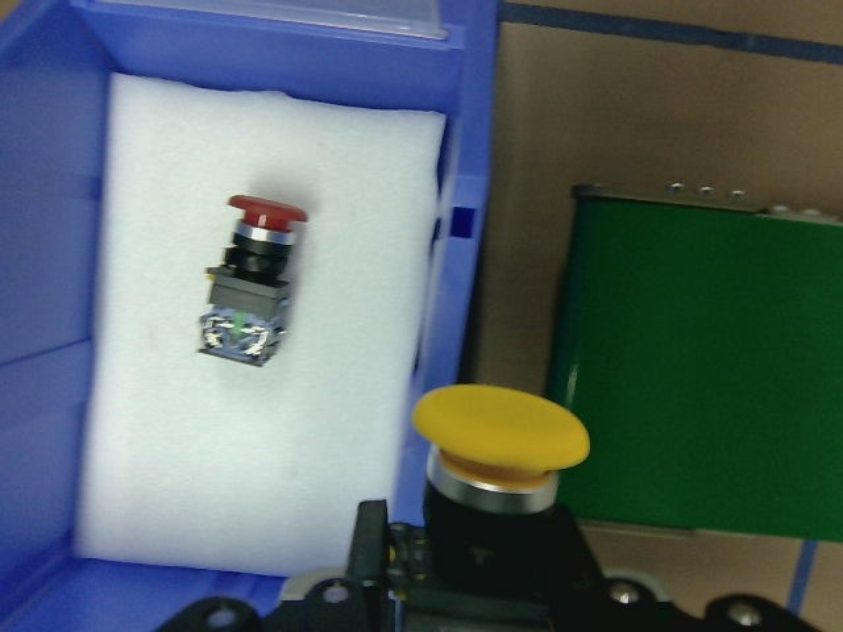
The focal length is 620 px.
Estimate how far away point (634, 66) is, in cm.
34.0
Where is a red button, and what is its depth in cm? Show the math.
Position in the image: (252, 283)
Opposite edges: (235, 359), (265, 198)
Size in the image = sqrt((265 - 235)^2 + (359 - 198)^2) = 164 px
True size: about 8.1 cm
Depth = focal length * true size / size in the image = 620 * 8.1 / 164 = 30.6 cm
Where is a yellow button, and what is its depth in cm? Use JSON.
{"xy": [501, 429], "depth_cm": 14.1}
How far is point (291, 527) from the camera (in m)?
0.339
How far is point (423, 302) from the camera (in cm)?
32.3
